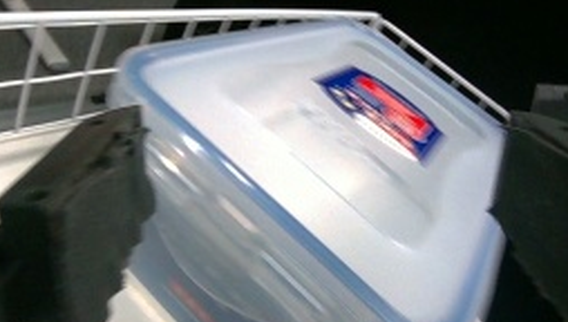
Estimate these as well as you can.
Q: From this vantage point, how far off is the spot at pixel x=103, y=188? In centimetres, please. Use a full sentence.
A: The camera is separated from the spot at pixel x=103, y=188 by 7.9 centimetres.
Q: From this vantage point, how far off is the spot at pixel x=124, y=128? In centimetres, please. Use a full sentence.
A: The camera is separated from the spot at pixel x=124, y=128 by 9.2 centimetres.
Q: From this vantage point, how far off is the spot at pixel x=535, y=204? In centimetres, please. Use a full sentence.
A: The camera is separated from the spot at pixel x=535, y=204 by 8.8 centimetres.
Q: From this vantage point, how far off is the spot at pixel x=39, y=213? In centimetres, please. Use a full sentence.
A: The camera is separated from the spot at pixel x=39, y=213 by 6.7 centimetres.
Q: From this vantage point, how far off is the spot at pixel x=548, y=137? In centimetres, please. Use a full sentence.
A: The camera is separated from the spot at pixel x=548, y=137 by 8.7 centimetres.
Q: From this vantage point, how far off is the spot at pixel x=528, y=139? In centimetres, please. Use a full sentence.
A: The camera is separated from the spot at pixel x=528, y=139 by 8.9 centimetres.
